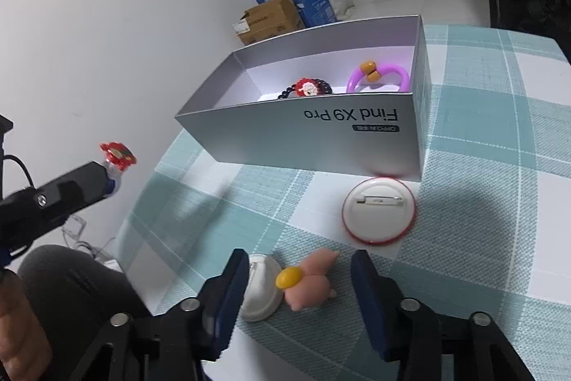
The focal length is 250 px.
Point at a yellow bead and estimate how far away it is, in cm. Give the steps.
Position in the image: (289, 278)
Opposite edges: (278, 288), (299, 267)
Size in the image = sqrt((299 - 278)**2 + (288 - 267)**2) = 30 px
Actual size ~ 1.3 cm
Depth = focal length * actual size / size in the image = 250 * 1.3 / 30 = 10.8 cm
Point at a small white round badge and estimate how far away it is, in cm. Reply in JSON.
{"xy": [260, 292], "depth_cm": 13.4}
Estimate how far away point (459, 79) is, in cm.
16.0
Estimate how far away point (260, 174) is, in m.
0.19
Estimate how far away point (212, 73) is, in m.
0.20
